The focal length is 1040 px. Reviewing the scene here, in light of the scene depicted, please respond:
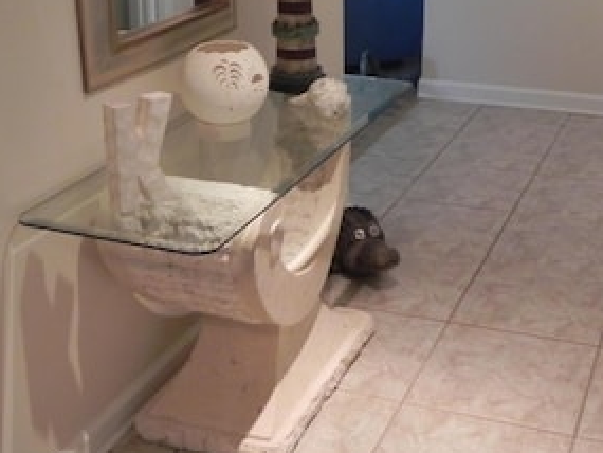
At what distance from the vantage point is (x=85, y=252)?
7.30 feet

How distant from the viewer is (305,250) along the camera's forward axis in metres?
2.44

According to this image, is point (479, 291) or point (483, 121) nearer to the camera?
point (479, 291)

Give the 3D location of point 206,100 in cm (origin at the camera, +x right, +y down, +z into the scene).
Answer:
(-21, -28, 231)

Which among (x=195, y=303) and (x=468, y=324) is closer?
(x=195, y=303)

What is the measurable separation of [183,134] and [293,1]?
46 cm

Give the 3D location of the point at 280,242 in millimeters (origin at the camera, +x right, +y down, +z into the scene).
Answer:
(-45, 33, 2257)

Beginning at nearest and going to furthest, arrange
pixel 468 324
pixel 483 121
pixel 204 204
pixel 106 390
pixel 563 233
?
pixel 204 204 → pixel 106 390 → pixel 468 324 → pixel 563 233 → pixel 483 121

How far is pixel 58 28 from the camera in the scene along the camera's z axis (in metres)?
2.03

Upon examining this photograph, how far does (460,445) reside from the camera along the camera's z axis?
2.39m

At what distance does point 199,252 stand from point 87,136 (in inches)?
19.3

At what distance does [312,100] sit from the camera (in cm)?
249

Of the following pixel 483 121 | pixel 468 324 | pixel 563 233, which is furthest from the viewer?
pixel 483 121

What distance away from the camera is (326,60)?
3.11m

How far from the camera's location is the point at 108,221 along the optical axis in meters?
1.98

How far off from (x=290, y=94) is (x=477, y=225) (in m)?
1.16

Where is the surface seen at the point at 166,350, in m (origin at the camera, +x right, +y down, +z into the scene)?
(-0.34, 0.31, 2.63)

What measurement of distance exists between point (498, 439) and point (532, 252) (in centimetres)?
105

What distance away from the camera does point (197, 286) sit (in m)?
2.17

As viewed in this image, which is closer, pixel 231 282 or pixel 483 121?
pixel 231 282

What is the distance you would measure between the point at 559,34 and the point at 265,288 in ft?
9.66

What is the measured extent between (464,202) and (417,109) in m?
1.20

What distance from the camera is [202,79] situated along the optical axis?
230 cm
